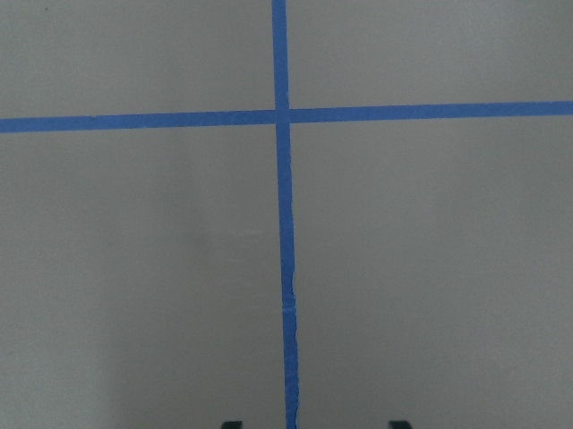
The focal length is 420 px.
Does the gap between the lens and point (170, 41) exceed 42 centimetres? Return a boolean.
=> False
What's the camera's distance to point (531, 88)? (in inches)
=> Approximately 11.7 inches
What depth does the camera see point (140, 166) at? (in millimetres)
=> Approximately 296 millimetres
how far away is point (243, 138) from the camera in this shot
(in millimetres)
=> Approximately 296 millimetres
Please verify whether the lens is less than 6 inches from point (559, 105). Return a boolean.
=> False
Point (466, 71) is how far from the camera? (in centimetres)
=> Approximately 29.8 centimetres
